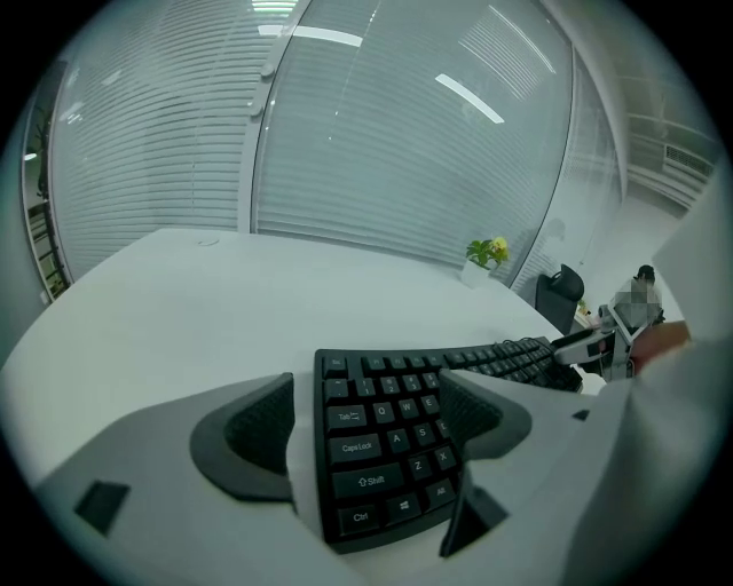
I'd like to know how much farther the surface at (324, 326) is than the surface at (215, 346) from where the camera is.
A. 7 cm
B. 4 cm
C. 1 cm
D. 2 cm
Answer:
A
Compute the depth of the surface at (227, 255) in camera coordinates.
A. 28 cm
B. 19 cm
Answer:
A
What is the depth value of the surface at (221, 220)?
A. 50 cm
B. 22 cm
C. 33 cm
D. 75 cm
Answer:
C
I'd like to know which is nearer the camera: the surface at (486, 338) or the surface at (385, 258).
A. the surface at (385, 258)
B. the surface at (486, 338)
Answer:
B
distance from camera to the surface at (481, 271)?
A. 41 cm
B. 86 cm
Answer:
A
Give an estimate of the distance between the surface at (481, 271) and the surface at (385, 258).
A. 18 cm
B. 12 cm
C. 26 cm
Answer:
C
